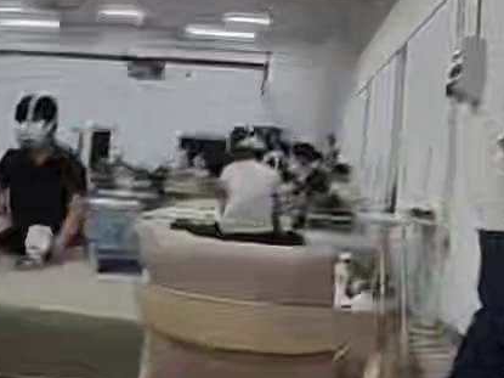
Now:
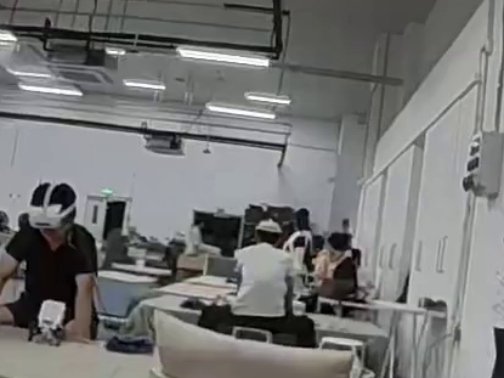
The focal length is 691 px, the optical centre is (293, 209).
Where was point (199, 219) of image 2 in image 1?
[185, 143]
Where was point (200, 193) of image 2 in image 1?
[185, 118]
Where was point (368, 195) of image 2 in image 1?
[353, 109]
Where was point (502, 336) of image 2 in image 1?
[487, 237]
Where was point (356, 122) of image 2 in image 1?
[338, 37]
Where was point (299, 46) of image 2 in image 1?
out of view
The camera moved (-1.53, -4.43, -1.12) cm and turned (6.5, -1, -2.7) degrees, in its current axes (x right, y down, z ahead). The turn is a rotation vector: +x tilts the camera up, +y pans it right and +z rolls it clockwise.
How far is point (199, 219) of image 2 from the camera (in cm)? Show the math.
In image 1: (185, 143)
Lens distortion: small
With the camera's turn undone = (185, 143) rotated by (-6.5, 1, 2.7) degrees = (199, 217)
Disparity in y = 217 - 219 = -2 px, too small to triangulate
Estimated depth ~ 799.2 cm
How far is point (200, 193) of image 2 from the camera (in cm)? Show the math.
In image 1: (185, 118)
Lens distortion: small
With the camera's turn undone = (185, 118) rotated by (-6.5, 1, 2.7) degrees = (201, 192)
Disparity in x = 201 - 200 = 1 px, too small to triangulate
Estimated depth ~ 815.2 cm
